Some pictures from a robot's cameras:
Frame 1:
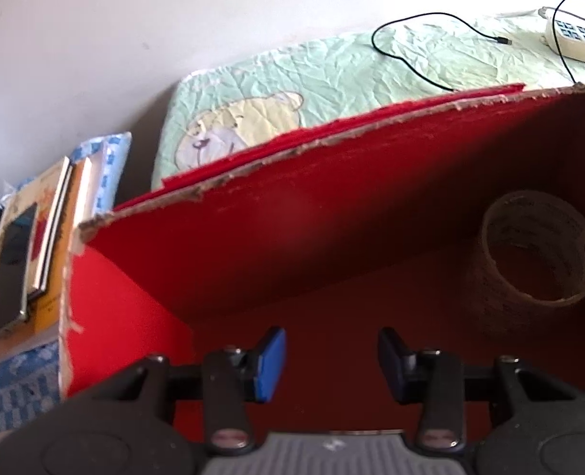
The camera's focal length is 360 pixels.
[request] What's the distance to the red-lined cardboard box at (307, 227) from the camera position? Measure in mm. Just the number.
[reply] 191
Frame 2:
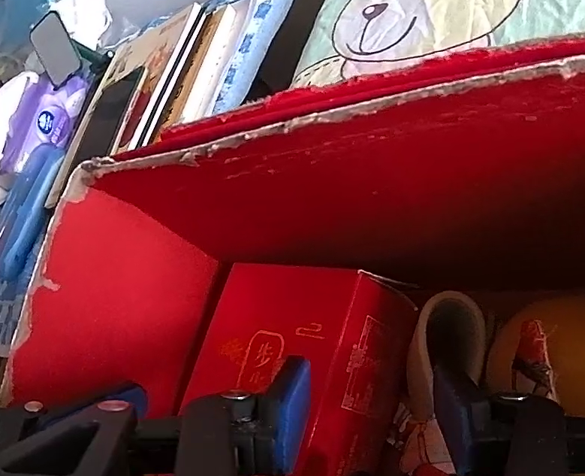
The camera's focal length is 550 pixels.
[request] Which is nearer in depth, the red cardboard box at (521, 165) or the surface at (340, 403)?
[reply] red cardboard box at (521, 165)
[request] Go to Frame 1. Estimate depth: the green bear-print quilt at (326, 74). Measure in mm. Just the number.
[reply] 420
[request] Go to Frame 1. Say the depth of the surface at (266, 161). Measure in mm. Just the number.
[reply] 148
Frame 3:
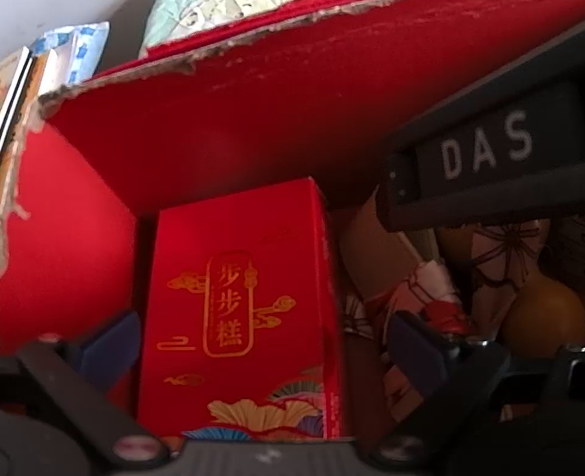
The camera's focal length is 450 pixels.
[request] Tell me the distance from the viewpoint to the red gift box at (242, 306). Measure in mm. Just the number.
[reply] 186
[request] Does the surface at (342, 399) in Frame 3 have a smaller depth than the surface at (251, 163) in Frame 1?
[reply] no
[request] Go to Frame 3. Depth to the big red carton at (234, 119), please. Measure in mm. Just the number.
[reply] 179
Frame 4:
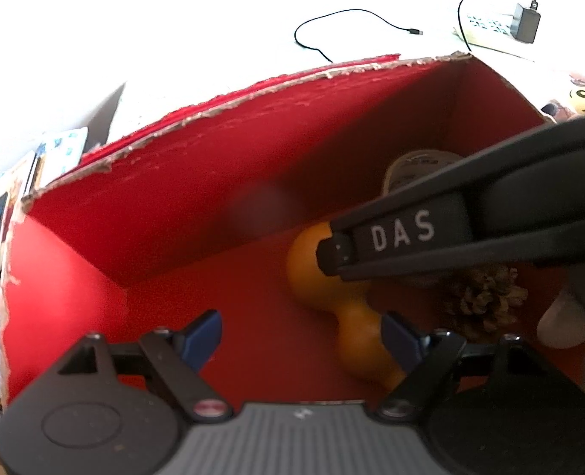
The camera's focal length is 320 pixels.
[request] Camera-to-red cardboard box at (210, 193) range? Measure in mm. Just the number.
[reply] 190
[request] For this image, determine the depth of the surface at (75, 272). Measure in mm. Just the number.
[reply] 177
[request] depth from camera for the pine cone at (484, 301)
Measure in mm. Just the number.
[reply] 163
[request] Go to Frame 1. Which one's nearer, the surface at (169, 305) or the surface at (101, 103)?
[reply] surface at (169, 305)
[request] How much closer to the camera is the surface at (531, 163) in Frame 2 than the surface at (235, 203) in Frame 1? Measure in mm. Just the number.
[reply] 22
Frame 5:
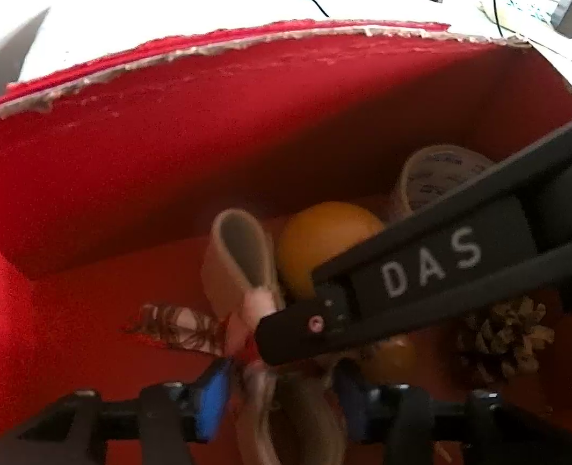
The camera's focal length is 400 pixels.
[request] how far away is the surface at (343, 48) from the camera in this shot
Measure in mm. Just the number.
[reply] 148
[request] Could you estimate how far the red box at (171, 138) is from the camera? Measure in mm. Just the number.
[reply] 161
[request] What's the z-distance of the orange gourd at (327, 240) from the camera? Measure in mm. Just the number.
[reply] 175
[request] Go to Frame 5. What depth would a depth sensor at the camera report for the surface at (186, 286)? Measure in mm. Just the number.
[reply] 218
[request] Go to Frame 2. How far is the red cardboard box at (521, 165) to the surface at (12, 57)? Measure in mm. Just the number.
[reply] 811
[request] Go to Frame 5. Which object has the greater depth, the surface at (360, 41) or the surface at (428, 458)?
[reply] surface at (360, 41)
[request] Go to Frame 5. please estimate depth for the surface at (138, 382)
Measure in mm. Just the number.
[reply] 188
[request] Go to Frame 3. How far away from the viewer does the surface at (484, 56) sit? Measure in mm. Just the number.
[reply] 166
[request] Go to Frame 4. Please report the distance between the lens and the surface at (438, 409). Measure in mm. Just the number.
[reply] 56
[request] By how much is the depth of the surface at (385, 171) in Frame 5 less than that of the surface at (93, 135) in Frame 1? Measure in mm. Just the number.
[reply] 306
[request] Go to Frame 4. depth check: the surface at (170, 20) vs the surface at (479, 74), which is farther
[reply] surface at (170, 20)
